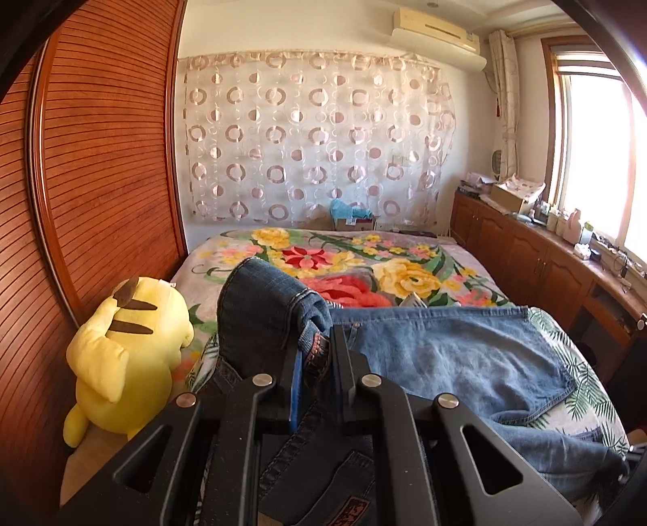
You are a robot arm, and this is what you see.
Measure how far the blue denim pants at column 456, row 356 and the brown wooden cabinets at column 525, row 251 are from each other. 55.1 in
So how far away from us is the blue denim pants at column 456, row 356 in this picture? 11.6 in
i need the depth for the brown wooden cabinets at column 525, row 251 44.9 in
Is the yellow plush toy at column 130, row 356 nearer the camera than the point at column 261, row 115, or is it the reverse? the yellow plush toy at column 130, row 356
